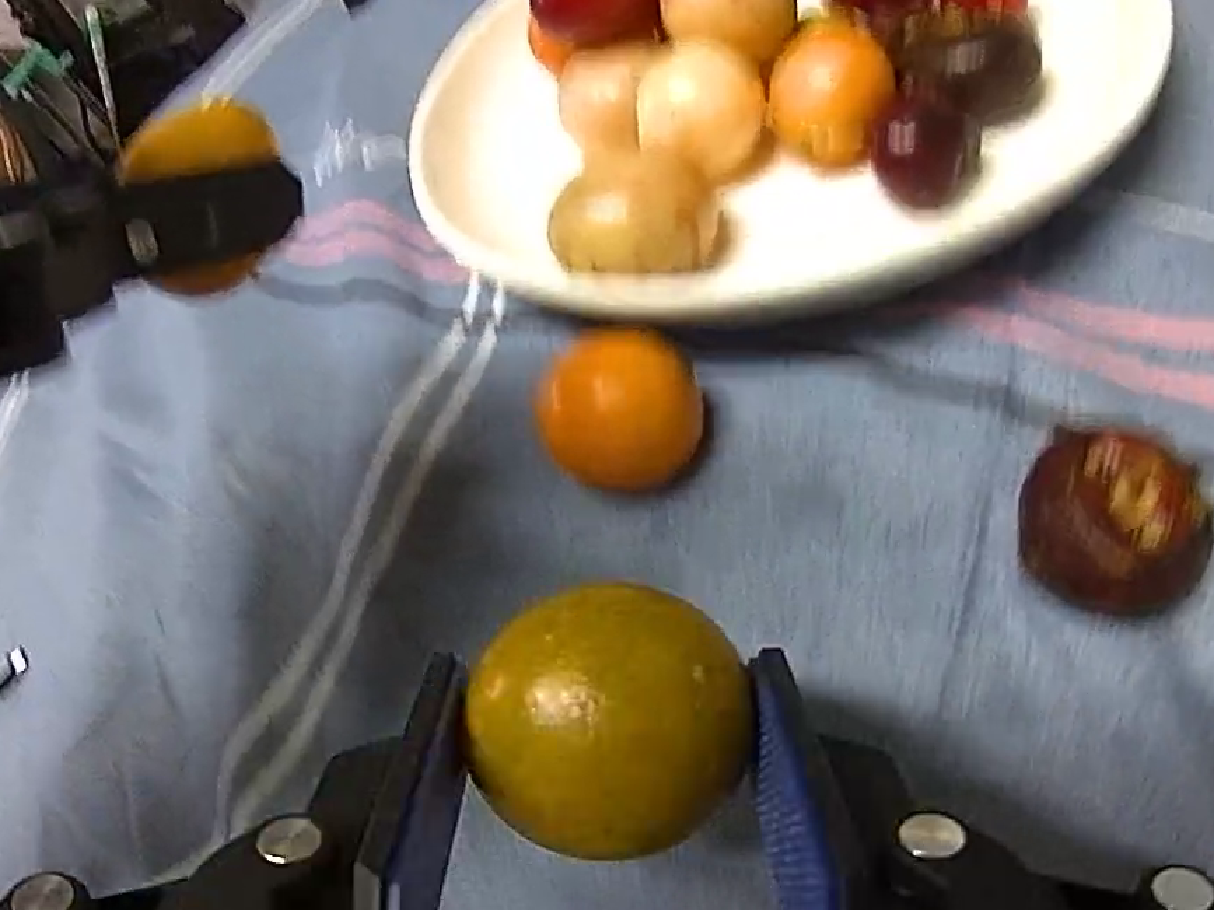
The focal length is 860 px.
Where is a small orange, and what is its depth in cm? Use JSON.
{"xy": [621, 399], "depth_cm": 19.3}
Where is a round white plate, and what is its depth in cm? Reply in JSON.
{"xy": [480, 178], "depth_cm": 28.0}
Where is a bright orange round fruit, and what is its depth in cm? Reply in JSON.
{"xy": [216, 135], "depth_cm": 14.7}
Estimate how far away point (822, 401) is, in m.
0.203
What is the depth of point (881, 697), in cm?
16.4
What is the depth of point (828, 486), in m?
0.192
